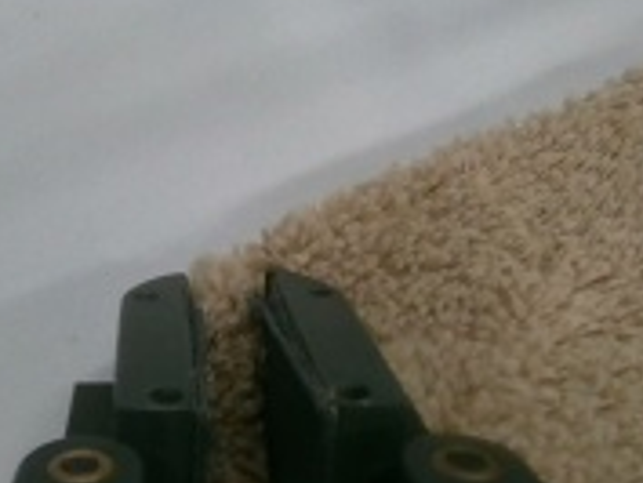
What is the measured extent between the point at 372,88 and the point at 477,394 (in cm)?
6.9

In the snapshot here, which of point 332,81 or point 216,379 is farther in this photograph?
point 332,81

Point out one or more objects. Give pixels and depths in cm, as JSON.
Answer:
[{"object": "towel", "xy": [626, 277], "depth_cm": 11.3}]

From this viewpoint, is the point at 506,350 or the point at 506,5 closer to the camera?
the point at 506,350

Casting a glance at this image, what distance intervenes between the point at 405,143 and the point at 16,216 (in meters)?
0.07

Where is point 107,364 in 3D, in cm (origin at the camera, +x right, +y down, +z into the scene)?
(-3.1, 1.8, 11.1)

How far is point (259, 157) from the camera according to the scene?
0.449 feet

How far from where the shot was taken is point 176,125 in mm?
135

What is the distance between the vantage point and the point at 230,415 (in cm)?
9.2

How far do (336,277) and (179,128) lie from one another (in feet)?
0.15

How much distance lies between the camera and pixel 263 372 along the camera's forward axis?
3.62 inches

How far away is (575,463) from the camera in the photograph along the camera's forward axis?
0.10m

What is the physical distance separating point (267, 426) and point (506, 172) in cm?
5.3

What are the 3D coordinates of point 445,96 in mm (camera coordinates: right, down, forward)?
(21, -26, 155)

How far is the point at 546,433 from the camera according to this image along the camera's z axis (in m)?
0.10

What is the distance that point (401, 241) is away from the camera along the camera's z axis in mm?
110

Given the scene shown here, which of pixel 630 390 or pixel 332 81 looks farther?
pixel 332 81

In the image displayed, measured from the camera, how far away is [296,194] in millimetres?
135
